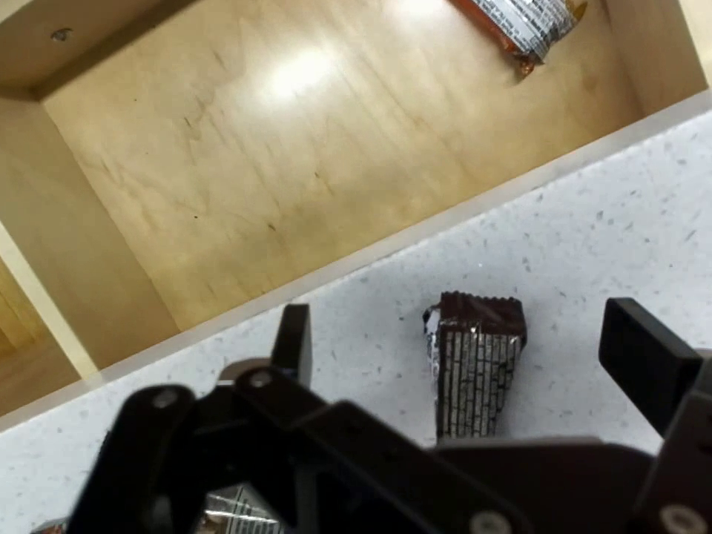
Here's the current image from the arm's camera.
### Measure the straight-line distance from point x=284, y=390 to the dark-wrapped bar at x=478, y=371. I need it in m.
Roughly 0.095 m

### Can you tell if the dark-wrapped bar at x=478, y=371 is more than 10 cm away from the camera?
Yes

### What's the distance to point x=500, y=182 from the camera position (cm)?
Roughly 34.1 cm

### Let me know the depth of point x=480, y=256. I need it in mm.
Roughly 200 mm

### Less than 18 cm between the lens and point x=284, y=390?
Yes

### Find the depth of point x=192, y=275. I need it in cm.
Roughly 38.9 cm

